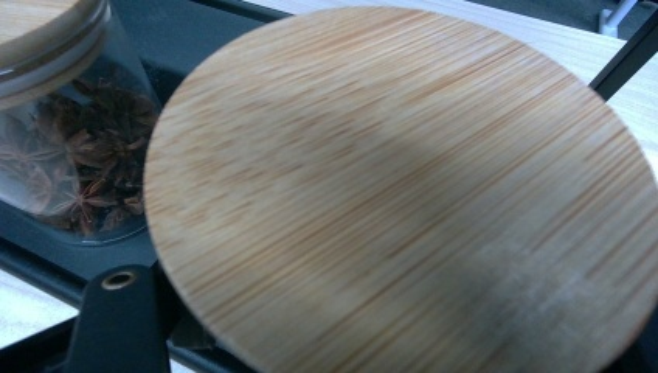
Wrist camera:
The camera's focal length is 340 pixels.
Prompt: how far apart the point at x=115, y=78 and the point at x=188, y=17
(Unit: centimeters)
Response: 15.7

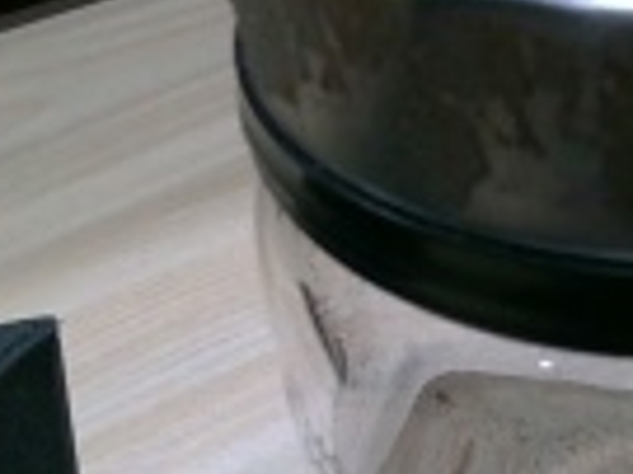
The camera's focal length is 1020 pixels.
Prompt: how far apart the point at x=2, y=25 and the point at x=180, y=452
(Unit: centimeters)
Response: 15.6

